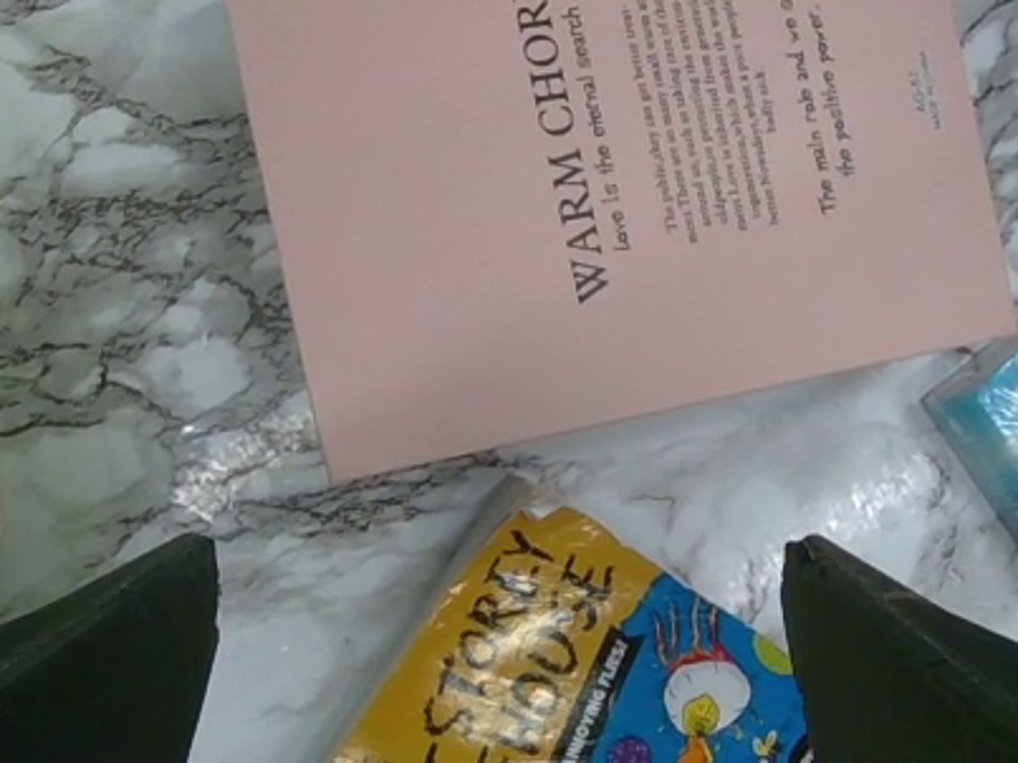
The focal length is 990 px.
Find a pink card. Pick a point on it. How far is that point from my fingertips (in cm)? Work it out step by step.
Where the fingertips would meet: pixel (499, 559), depth ≈ 14.9 cm
Pink card: pixel (622, 150), depth ≈ 28.6 cm
Ahead = object depth − fingertip depth = 28.6 − 14.9 = 13.7 cm
Right of the fingertips ≈ 3.0 cm
Down from the fingertips ≈ -10.1 cm
Distance = √(ahead² + right² + down²) = √(13.7² + 3.0² + (-10.1)²) = 17.3 cm
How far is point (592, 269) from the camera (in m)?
0.28
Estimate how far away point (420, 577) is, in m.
0.32
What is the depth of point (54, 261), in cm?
29.8
